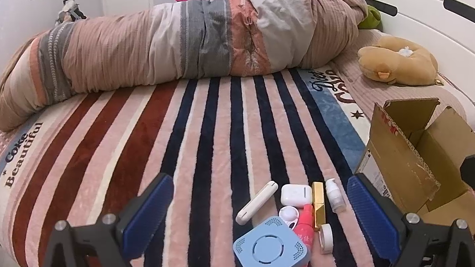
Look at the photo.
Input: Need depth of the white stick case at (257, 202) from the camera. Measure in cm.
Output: 28.3cm
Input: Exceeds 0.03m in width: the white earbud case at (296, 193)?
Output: yep
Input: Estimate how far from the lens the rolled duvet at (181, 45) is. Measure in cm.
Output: 52.5cm
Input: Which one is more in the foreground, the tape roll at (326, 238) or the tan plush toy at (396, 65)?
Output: the tape roll
